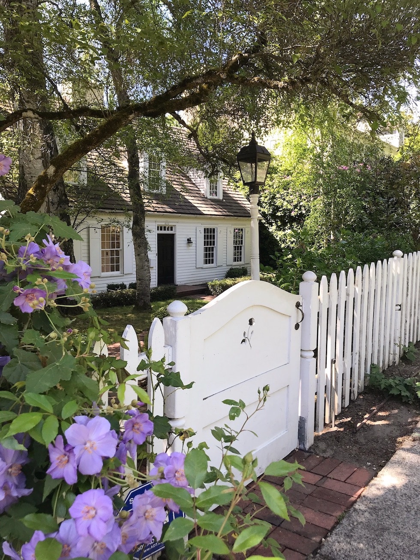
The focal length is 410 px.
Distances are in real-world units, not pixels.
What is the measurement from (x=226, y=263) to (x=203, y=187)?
4.04m

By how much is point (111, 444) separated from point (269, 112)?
9073 mm

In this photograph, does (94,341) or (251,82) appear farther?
(251,82)

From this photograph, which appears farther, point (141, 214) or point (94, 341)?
point (141, 214)

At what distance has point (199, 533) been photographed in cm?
217

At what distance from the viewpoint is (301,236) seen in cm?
499

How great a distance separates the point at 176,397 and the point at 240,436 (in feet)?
2.76

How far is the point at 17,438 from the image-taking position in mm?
981

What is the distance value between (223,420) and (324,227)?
1293cm

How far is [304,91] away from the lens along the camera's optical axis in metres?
5.65

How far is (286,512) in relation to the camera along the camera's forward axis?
2.89 feet

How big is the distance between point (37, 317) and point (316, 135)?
16.7 m

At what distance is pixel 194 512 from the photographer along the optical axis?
0.91 meters

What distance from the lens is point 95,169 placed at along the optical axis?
10141 mm

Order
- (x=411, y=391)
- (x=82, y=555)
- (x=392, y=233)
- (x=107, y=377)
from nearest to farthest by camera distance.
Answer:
(x=82, y=555) < (x=107, y=377) < (x=411, y=391) < (x=392, y=233)

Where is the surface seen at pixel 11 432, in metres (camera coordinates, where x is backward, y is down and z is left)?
(-0.83, 0.30, 0.40)

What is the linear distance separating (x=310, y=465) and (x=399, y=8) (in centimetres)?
452

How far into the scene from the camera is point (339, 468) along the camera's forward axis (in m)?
3.17

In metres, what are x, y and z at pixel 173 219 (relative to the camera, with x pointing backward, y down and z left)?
(-18.38, -2.69, 1.61)

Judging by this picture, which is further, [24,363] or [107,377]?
[107,377]

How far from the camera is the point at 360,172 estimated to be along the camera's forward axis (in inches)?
393

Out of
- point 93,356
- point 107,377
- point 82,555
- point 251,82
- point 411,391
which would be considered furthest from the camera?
point 251,82

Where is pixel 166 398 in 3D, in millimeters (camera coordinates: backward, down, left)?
(-2223, 636, 236)
